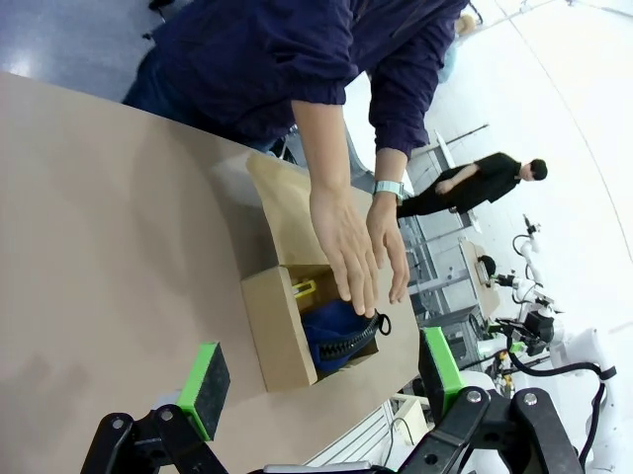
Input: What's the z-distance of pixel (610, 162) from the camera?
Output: 2.91 metres
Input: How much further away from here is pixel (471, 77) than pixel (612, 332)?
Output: 1.05 metres
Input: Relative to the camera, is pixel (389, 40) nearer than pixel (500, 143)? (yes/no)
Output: Yes
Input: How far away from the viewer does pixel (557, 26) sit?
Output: 3.11 metres
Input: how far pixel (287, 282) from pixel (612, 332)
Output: 4.12 metres
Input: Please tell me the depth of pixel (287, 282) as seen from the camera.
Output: 0.52 metres
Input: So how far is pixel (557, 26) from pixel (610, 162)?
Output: 1.81 metres
